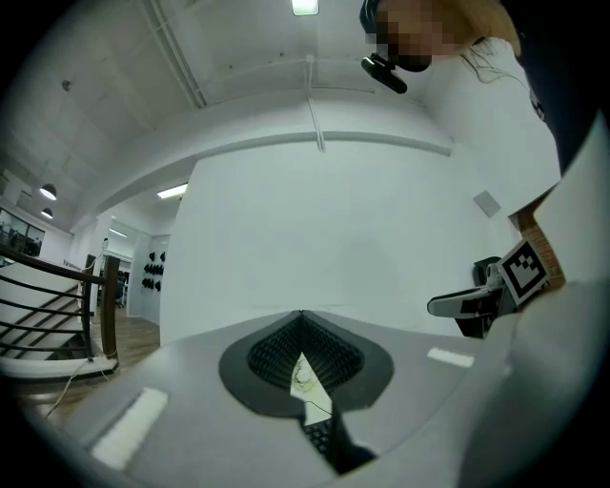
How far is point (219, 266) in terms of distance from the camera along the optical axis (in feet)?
2.23

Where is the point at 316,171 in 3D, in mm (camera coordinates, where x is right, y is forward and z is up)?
(84, 830, 440)

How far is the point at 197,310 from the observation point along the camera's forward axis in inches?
24.12

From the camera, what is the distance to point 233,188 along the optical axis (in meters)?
0.83

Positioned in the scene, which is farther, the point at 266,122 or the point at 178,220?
the point at 266,122

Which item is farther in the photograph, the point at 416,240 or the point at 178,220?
the point at 178,220

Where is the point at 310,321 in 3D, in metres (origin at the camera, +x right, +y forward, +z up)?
(0.005, 0.097, -0.058)

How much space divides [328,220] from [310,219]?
9.3 centimetres

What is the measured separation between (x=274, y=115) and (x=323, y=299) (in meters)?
1.51

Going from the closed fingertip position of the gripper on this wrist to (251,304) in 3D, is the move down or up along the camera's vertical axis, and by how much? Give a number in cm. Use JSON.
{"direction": "down", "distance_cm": 23.6}

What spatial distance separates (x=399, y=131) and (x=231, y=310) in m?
1.74

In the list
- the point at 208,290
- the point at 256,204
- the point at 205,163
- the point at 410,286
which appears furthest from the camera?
the point at 205,163

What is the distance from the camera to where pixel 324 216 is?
2.390 feet

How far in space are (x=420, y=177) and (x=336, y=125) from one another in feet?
2.41

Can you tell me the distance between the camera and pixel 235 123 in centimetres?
105.4

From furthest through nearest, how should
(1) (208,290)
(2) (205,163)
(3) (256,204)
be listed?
(2) (205,163)
(3) (256,204)
(1) (208,290)

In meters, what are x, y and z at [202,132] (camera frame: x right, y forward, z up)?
(-1.030, 1.073, 1.121)

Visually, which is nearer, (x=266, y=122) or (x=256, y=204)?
(x=256, y=204)

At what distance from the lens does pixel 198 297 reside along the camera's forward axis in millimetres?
634

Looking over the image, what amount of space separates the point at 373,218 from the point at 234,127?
1.39m

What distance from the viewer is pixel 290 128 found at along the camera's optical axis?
2.993 feet

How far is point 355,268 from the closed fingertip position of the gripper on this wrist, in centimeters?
58.1

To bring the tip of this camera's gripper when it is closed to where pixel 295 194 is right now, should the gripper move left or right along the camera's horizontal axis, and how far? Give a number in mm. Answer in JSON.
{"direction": "left", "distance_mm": 49}

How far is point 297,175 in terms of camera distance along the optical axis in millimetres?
826

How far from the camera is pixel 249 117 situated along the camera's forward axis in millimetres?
1069

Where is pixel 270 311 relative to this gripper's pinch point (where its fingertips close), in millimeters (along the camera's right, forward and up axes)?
(-157, 491, -257)

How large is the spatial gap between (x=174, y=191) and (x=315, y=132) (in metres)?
3.08
